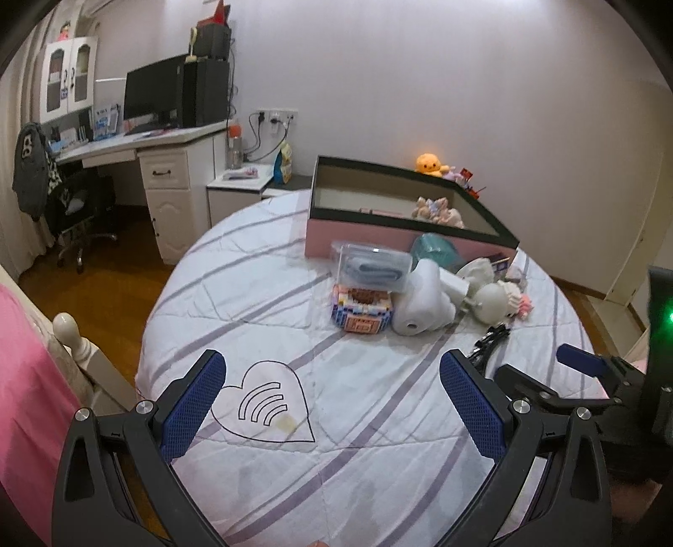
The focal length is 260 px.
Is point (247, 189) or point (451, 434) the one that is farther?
point (247, 189)

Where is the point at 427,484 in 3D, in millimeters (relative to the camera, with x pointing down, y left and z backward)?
(128, -60, -113)

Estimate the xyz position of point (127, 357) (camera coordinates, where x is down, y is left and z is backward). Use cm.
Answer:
(34.1, 85.1, -80.5)

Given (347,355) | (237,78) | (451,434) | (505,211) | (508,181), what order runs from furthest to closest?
(505,211), (508,181), (237,78), (347,355), (451,434)

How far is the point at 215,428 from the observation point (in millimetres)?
130

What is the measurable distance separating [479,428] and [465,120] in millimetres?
1597

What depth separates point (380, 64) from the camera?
1015 millimetres

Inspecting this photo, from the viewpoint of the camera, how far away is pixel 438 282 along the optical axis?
208 millimetres

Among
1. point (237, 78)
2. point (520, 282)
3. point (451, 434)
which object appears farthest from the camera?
point (237, 78)

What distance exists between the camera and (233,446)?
123 mm

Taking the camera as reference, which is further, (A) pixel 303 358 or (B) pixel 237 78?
(B) pixel 237 78

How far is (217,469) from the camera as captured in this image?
0.109m

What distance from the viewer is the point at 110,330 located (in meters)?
0.877

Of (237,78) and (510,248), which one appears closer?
(510,248)

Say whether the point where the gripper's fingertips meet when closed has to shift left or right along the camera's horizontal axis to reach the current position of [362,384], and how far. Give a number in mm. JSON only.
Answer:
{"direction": "right", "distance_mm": 23}

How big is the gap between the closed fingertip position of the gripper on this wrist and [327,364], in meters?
0.058

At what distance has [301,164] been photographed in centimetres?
141.9

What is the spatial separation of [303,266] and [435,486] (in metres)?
0.229

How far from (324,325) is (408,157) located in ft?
4.622

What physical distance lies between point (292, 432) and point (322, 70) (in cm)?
151.2

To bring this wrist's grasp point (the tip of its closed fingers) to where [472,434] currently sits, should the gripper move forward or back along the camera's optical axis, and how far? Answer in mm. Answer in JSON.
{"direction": "back", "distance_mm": 60}

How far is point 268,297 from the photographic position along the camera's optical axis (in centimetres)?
22.5

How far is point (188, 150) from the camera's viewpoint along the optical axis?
2.969ft

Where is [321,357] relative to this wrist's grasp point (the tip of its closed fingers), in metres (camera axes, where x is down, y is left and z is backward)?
(0.024, 0.006, -0.054)

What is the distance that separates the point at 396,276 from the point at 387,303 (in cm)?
2.6

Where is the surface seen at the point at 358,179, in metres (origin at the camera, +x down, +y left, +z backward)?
(-0.180, -0.052, -0.454)

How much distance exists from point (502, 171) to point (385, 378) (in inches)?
66.30
